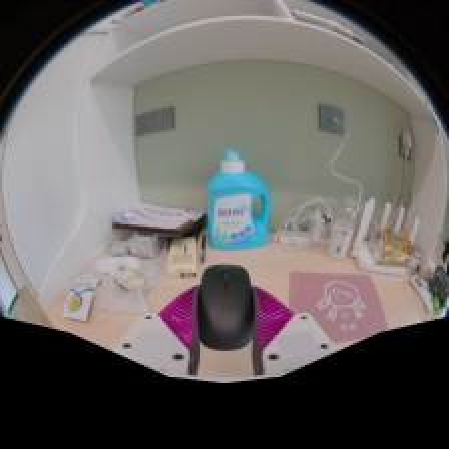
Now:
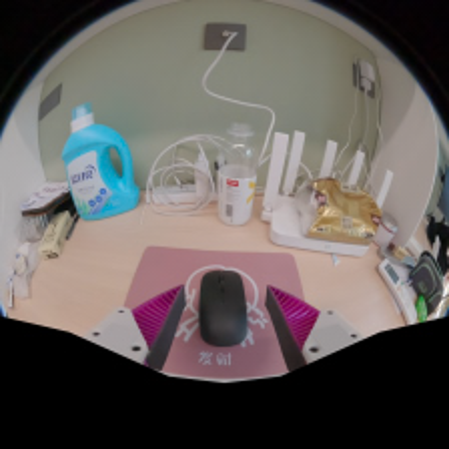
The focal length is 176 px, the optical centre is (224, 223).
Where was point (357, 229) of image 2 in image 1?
[401, 256]
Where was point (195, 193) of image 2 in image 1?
[311, 237]
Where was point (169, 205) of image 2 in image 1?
[291, 244]
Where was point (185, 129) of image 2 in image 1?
[304, 190]
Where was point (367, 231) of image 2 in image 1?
[405, 257]
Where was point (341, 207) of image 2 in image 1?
[393, 244]
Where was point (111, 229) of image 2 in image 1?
[251, 258]
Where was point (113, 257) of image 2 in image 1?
[266, 277]
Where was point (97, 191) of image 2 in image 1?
[242, 227]
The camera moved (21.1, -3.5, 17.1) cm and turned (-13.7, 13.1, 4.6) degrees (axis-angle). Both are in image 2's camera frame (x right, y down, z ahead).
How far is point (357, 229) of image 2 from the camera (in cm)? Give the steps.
In image 1: (401, 256)
Lens distortion: too large to triangulate
Depth ≈ 24.7 cm
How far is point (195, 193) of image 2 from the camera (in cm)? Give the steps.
In image 1: (311, 237)
Lens distortion: too large to triangulate
Depth ≈ 37.3 cm
